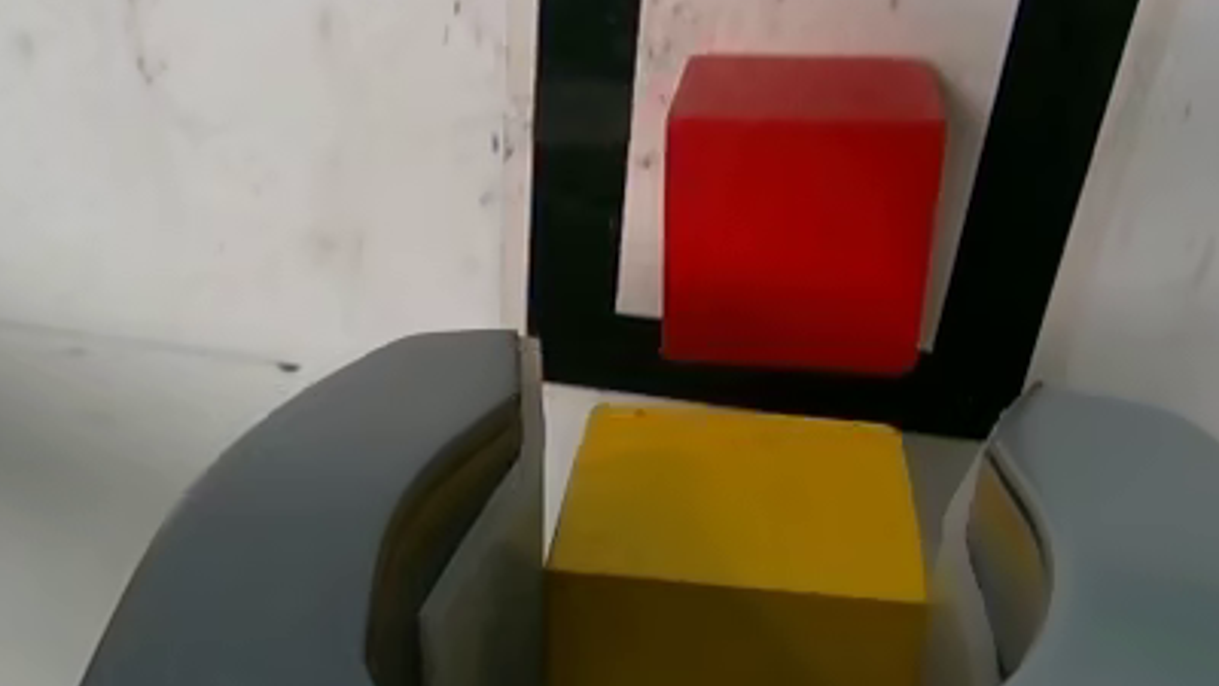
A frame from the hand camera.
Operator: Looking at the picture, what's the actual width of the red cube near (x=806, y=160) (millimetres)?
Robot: 39
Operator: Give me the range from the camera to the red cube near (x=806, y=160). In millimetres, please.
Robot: 173
